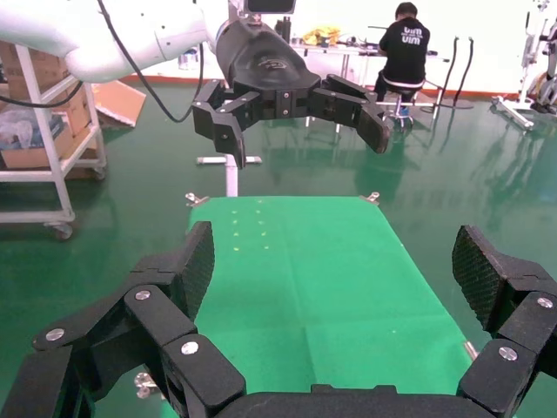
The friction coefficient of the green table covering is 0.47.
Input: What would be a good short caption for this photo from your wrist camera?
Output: Robot grippers over a cloth-covered table
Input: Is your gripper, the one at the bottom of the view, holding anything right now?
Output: No, its jaws are open and there is nothing between them but the view of the table.
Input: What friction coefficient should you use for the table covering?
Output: The friction coefficient of the table covering is 0.47.
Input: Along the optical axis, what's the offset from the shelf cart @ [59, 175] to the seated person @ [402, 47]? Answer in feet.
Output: 5.5 ft
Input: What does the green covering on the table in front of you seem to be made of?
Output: Fabric
